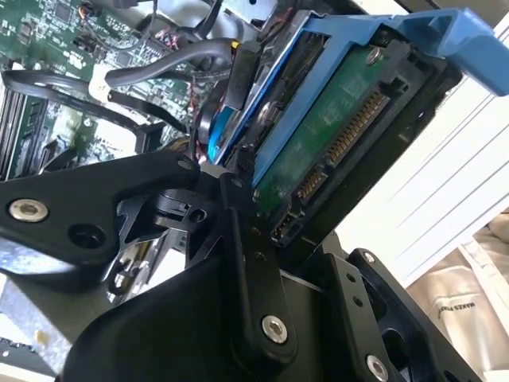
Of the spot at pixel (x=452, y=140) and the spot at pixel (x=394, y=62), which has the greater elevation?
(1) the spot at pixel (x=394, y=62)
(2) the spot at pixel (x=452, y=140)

1

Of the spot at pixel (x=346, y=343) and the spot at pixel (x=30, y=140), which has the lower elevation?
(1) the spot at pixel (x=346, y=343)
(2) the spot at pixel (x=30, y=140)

2

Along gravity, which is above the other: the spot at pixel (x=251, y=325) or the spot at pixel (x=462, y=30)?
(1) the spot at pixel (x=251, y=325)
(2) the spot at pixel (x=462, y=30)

1

